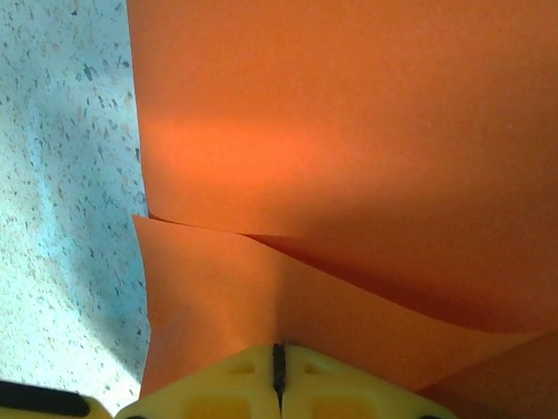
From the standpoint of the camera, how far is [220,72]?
86mm

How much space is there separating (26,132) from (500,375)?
16.9cm

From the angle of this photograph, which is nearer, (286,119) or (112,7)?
(286,119)

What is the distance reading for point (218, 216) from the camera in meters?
0.10

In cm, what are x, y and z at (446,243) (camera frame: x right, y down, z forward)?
(2.5, 0.5, 6.4)

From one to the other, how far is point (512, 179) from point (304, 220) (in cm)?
3.6

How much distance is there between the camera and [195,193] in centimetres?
10.0

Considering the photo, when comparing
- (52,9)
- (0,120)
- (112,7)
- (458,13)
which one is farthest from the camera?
(0,120)

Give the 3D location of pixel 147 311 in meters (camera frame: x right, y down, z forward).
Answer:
(-0.039, 0.030, 0.129)

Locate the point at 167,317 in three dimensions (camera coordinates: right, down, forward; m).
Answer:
(-0.031, 0.030, 0.120)

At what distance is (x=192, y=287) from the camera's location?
0.11 metres

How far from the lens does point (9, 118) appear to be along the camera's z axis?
0.17 m

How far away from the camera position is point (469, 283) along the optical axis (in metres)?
0.06

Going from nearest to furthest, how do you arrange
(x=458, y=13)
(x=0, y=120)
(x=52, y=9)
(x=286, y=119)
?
(x=458, y=13) → (x=286, y=119) → (x=52, y=9) → (x=0, y=120)

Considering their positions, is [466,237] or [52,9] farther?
[52,9]

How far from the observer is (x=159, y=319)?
0.12 metres

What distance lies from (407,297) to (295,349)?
0.088 ft

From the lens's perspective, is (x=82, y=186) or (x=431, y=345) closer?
(x=431, y=345)

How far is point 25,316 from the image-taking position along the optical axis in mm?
222

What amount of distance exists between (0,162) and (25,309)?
3.08 inches

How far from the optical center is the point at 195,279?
0.11 m

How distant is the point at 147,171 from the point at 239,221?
0.112 ft
